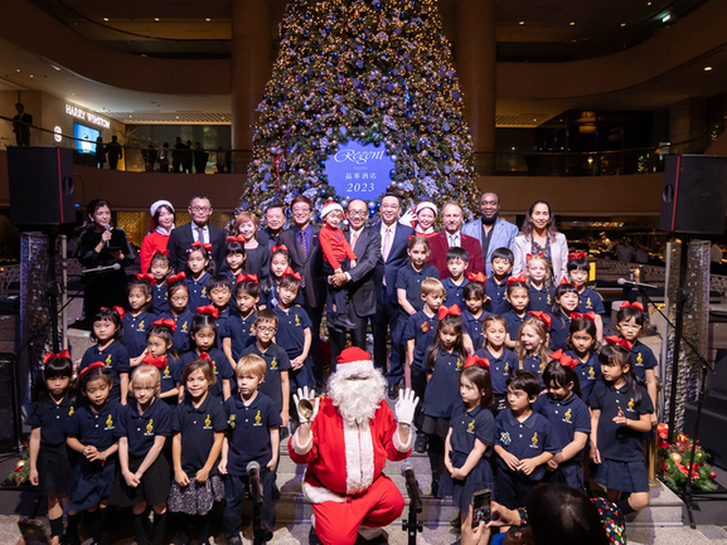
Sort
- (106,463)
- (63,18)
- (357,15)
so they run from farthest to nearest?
(63,18)
(357,15)
(106,463)

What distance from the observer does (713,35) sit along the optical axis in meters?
12.6

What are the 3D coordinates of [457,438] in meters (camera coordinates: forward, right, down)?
(3.37, 0.60, 1.07)

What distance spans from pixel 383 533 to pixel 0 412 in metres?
4.75

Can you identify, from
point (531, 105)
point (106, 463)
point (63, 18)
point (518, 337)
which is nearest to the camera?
point (106, 463)

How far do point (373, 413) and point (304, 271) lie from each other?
234cm

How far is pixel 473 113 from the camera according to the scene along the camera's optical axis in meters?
14.6

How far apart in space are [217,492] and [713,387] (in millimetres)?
4892

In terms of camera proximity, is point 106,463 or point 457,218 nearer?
point 106,463

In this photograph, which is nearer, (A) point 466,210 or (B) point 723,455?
(B) point 723,455

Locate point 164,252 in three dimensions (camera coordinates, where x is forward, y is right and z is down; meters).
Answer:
(4.93, -1.90, -0.19)

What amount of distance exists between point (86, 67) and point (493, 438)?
1651 cm

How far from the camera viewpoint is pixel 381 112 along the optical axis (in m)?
7.54

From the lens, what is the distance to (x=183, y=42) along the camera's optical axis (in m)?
16.4

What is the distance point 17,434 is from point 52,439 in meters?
1.67

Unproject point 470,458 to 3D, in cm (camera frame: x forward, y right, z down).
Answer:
(329, 67, 117)

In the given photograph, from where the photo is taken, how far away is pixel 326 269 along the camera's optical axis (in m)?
4.90

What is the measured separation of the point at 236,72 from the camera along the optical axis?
14384mm

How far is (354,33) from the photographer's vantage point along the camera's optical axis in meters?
7.57

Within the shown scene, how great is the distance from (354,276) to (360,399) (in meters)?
1.87

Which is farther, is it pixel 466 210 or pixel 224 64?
pixel 224 64

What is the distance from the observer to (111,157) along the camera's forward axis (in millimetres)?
14724

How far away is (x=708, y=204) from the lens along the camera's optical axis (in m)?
4.54
